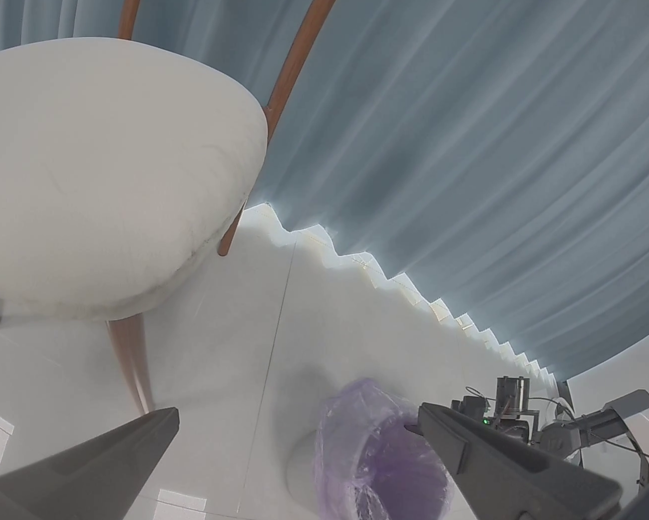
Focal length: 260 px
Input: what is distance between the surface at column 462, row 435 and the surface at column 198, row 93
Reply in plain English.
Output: The segment joining the surface at column 462, row 435 and the surface at column 198, row 93 has a length of 30.8cm.
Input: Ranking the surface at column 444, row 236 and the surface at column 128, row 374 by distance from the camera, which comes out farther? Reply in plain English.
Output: When the surface at column 444, row 236 and the surface at column 128, row 374 are compared by camera distance, the farther is the surface at column 444, row 236.
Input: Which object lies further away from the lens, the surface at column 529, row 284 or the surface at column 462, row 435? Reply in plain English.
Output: Of the surface at column 529, row 284 and the surface at column 462, row 435, the more remote from the camera is the surface at column 529, row 284.
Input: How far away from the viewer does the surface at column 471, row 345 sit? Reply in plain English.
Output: The image puts the surface at column 471, row 345 at a depth of 106.6cm.
